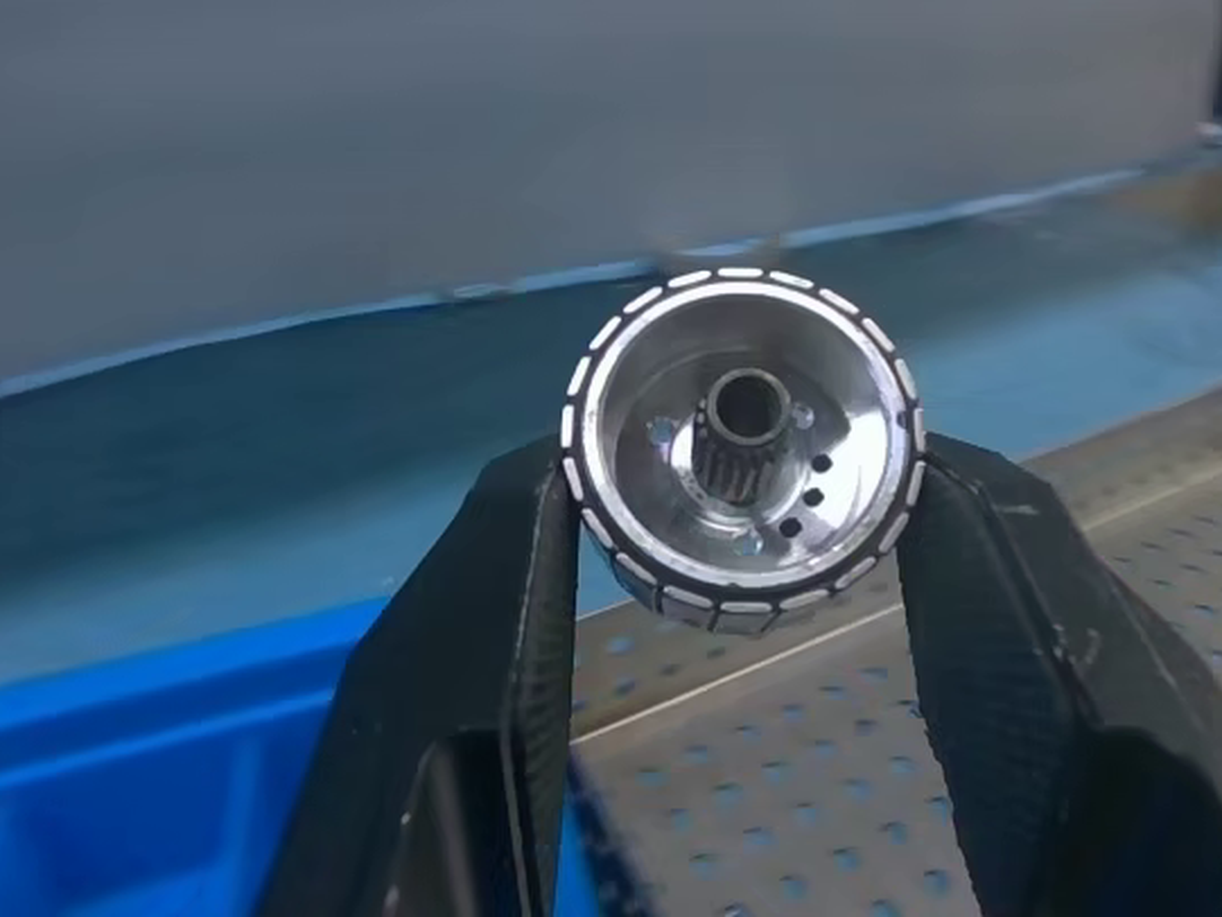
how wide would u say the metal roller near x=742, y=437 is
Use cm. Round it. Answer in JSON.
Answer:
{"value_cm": 4}
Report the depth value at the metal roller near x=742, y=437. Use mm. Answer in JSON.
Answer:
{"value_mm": 98}
